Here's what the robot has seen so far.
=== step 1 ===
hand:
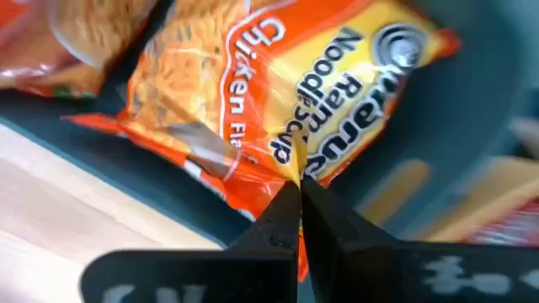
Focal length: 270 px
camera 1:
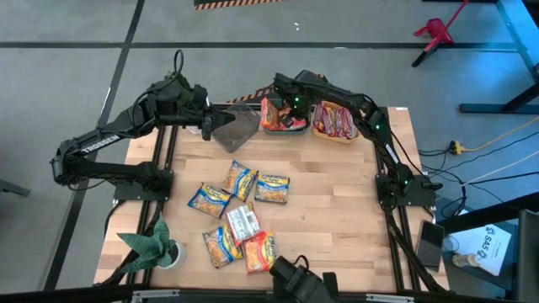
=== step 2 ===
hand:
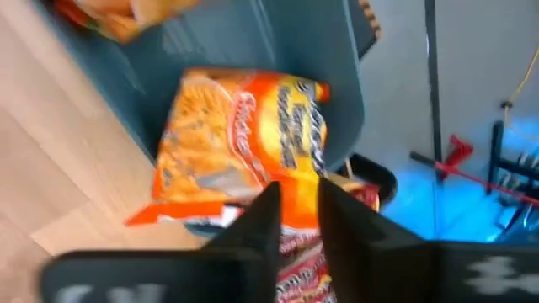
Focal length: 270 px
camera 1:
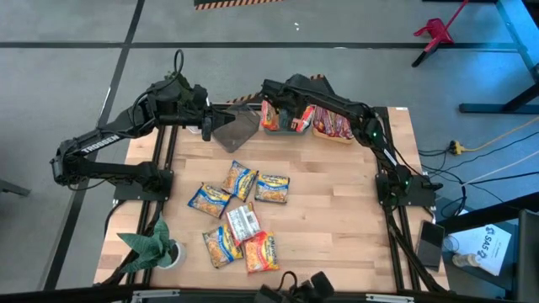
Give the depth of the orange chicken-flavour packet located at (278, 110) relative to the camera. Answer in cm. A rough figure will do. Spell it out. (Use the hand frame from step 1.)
Eleven centimetres.
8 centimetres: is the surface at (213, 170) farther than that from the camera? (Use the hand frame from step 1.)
Yes.
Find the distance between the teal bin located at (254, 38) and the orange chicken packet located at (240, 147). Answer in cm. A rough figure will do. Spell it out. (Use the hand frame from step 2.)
Ten centimetres.
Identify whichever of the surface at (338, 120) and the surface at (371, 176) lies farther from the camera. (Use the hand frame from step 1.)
The surface at (371, 176).
